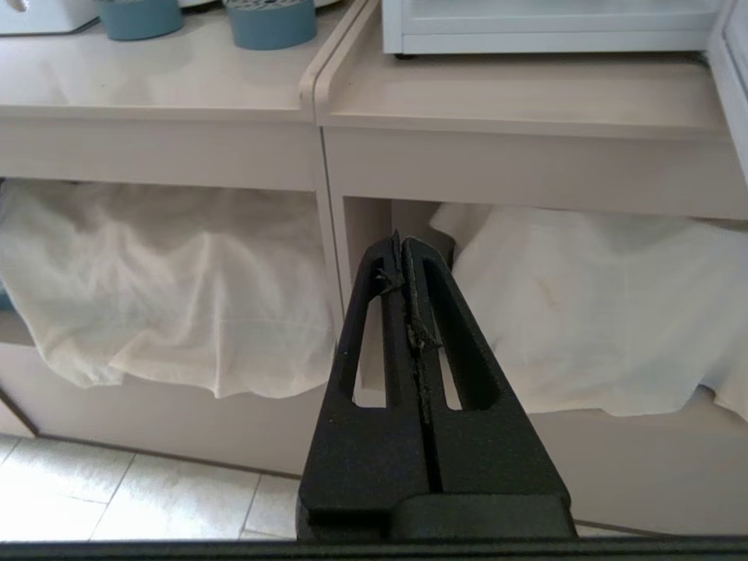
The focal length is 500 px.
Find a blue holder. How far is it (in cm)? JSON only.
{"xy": [274, 24], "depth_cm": 64.9}
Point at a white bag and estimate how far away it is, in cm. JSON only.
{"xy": [167, 285], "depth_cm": 88.4}
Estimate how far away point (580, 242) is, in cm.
68.7
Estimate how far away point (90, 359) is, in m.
0.95
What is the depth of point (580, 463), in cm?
87.3
